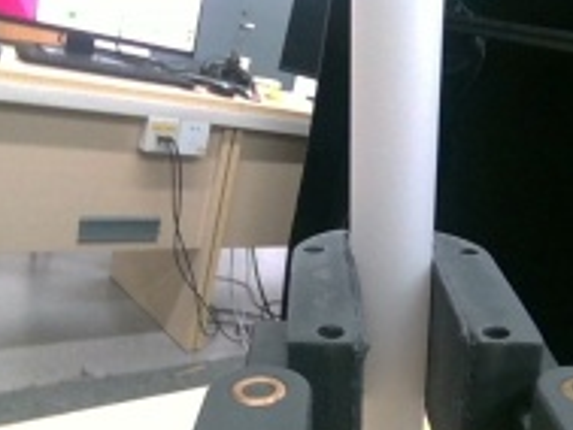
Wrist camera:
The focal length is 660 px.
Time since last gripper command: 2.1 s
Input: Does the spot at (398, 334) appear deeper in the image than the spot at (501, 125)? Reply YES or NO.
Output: NO
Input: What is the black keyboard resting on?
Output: The desk
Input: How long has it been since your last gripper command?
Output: 2.1 s
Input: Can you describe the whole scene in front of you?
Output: Your dark gripper jaws are on either side of an upright, pale cylinder in the foreground. Behind it on the left is a light wooden desk with a screen and keyboard on top and cables hanging down to the floor. The area behind the cylinder on the right is mostly black.
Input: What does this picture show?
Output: A pale cylindrical rod stands between two dark gripper jaws, with an office desk in the background.
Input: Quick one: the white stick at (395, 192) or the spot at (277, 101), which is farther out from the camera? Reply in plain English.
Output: the spot at (277, 101)
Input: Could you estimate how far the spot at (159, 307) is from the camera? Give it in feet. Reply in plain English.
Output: Maybe 6.8 feet.
